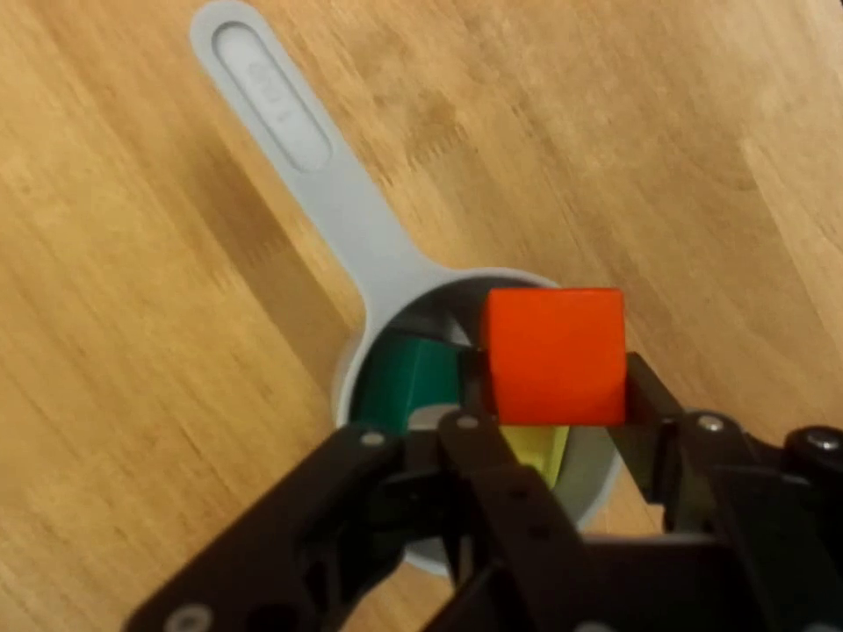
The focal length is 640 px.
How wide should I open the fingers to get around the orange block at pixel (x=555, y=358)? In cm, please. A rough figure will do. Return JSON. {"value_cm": 3}
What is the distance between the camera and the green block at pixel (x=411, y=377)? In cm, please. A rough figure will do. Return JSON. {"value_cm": 18}
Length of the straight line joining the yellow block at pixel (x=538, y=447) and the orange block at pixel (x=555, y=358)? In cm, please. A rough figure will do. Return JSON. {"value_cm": 4}
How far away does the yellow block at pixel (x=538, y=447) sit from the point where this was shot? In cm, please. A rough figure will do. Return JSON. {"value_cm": 18}
